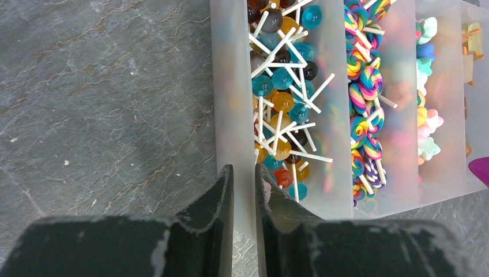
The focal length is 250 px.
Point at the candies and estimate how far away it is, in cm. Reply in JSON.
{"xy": [282, 86], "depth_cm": 15.9}
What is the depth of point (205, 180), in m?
0.175
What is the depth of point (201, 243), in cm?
4.4
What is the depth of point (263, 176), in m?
0.118
